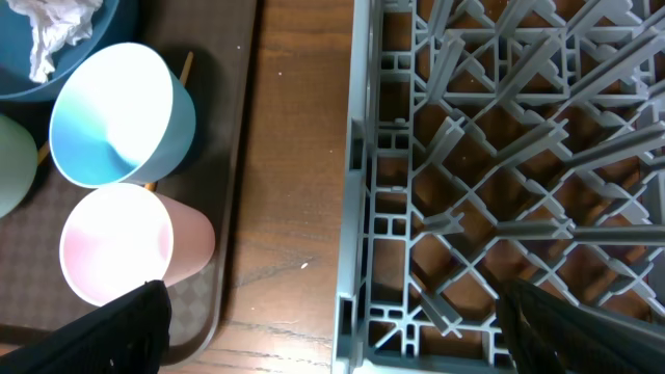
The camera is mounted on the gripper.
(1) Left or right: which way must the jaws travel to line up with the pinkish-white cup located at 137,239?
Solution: Left.
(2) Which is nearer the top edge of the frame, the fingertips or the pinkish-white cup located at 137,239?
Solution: The pinkish-white cup located at 137,239.
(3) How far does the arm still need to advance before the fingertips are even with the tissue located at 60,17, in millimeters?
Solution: 273 mm.
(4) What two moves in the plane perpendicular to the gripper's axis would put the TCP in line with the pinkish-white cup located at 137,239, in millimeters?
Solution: Left by 149 mm, down by 75 mm.
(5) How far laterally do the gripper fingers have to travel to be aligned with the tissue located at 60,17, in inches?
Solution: Left by 9.9 in.
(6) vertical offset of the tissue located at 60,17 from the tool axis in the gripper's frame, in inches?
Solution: Up by 3.3 in.
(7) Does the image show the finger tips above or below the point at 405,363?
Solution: Above.
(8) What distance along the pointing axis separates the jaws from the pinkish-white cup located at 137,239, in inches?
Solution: 5.7 in.
